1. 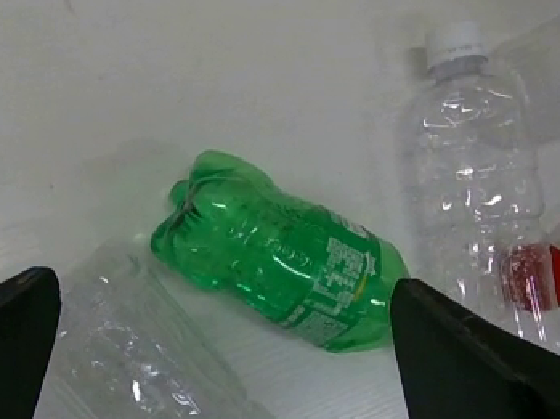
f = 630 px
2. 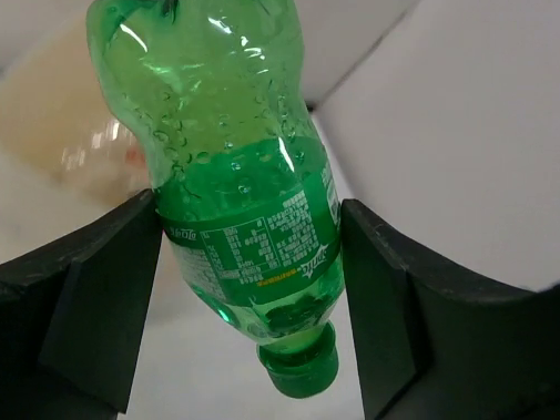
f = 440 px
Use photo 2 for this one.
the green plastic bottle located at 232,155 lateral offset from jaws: Left 0.4 cm.
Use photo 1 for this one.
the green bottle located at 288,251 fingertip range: 12.5 cm.
